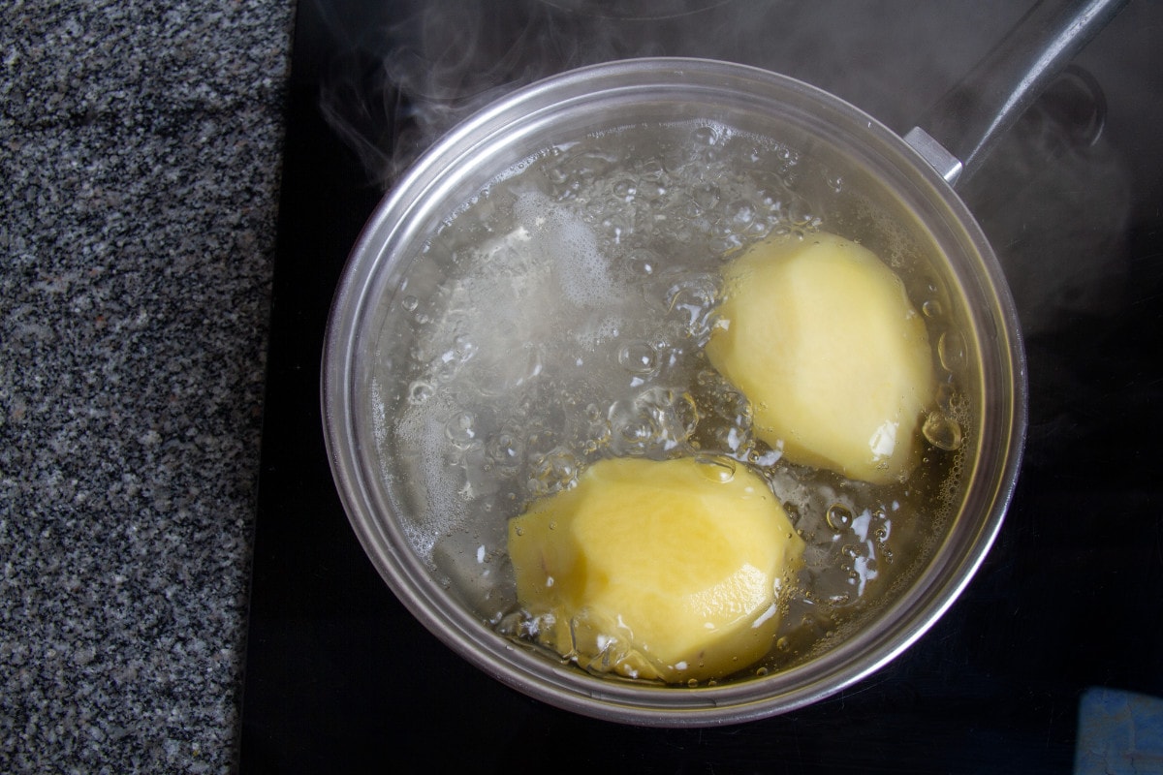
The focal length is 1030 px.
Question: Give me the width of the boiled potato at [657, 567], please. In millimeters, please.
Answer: Looks like 56 mm.

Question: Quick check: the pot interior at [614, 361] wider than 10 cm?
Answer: Yes

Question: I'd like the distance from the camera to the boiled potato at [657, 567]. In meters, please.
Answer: Roughly 0.259 m from the viewpoint.

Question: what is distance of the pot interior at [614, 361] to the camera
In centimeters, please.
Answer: Its depth is about 28.1 cm.

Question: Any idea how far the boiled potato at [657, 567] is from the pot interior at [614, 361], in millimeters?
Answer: Around 58 mm.

